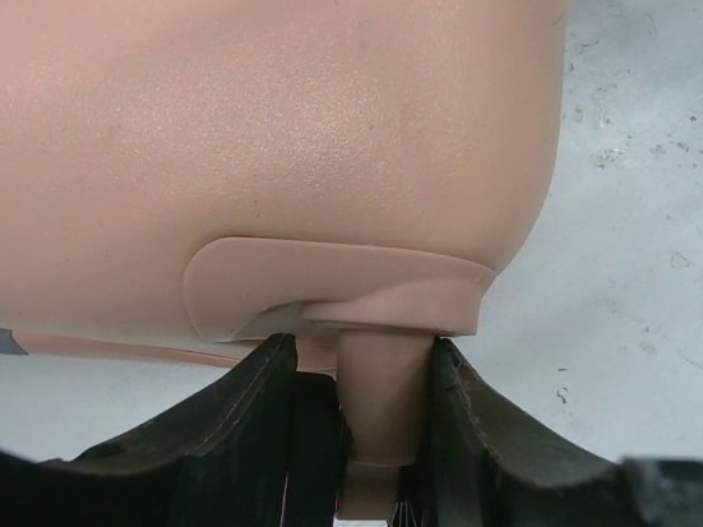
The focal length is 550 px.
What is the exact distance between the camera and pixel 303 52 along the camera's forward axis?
0.109 meters

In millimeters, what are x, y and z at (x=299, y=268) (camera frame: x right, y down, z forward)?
(-10, 1, 113)

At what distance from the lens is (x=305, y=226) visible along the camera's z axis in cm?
11.1

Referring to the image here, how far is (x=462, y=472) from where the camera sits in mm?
79

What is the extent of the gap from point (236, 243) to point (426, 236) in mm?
39

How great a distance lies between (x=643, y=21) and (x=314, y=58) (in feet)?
1.124

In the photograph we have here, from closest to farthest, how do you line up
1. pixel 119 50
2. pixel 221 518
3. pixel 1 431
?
pixel 221 518, pixel 119 50, pixel 1 431

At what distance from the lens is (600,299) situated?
1.085 ft

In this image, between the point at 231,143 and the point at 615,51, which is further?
the point at 615,51

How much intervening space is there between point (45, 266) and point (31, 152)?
2.2cm

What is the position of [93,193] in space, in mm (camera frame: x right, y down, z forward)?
(-50, -14, 110)

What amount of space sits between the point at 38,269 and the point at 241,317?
0.136 ft

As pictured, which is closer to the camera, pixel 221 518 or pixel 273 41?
pixel 221 518

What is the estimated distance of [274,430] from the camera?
0.354 feet

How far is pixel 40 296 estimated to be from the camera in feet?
0.388

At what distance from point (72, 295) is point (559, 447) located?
9.9 cm

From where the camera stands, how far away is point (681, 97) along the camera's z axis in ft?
1.150

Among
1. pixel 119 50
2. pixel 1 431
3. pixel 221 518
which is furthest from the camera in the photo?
pixel 1 431

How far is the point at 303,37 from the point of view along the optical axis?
0.109 meters

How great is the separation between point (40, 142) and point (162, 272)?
3.3 cm

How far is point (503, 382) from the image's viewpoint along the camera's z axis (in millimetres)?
324

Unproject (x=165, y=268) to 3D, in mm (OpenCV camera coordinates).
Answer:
(-37, 1, 114)
